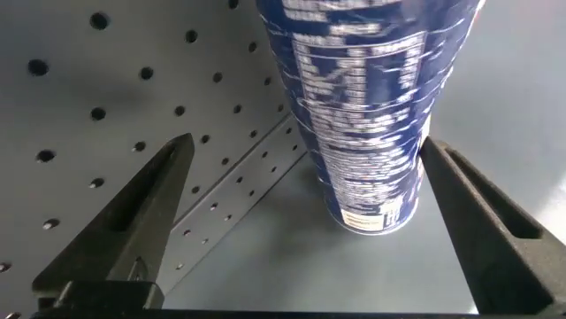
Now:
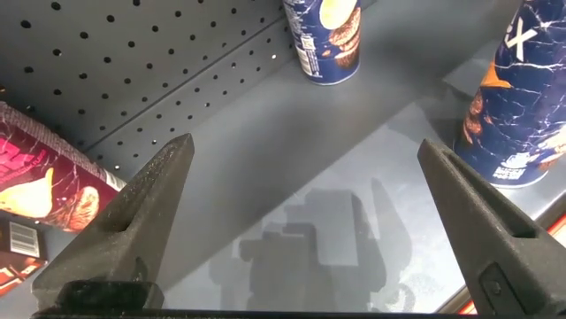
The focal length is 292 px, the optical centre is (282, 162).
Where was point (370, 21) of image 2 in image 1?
hidden
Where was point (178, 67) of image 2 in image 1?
hidden
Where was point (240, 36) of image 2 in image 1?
[221, 167]
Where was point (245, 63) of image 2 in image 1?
[232, 196]
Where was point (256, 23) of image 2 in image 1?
[243, 142]
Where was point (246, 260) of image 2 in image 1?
out of view
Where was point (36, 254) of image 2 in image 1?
out of view
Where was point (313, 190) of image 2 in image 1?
out of view
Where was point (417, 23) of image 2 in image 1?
[471, 88]
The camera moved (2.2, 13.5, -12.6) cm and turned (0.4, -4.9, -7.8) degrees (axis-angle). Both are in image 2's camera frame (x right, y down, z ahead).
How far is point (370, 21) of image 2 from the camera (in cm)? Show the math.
Same point in image 1: hidden, so can't triangulate
Depth by eye ≈ 37.9 cm
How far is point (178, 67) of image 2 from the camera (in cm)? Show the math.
Same point in image 1: hidden, so can't triangulate
Depth by eye ≈ 29.4 cm
